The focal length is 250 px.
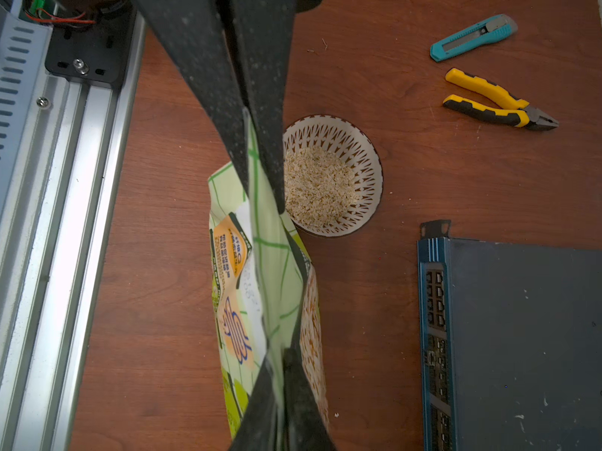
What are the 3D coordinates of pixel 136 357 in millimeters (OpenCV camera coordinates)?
(-158, 118, 233)

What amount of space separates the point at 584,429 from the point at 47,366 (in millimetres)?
542

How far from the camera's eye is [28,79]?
235mm

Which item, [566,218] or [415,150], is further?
[566,218]

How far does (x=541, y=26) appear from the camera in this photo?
439mm

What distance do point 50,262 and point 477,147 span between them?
523 millimetres

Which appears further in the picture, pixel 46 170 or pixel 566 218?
pixel 566 218

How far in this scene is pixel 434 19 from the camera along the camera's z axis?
384mm

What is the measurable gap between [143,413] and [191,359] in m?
0.058

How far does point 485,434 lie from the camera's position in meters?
0.265

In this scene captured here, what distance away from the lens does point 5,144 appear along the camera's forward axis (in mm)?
224

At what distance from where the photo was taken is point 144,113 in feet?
0.861

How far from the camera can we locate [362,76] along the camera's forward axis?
0.339m

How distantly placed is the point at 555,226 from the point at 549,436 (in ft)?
0.814

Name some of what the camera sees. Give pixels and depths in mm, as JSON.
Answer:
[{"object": "dark grey network switch", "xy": [541, 332], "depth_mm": 300}, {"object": "teal box cutter", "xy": [473, 37], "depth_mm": 384}, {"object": "white openwork breakfast bowl", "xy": [365, 156], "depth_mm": 269}]

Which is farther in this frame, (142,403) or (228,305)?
(142,403)

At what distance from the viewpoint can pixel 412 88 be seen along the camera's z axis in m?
0.357

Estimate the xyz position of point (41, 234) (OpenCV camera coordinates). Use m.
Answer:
(-0.248, 0.008, 0.224)
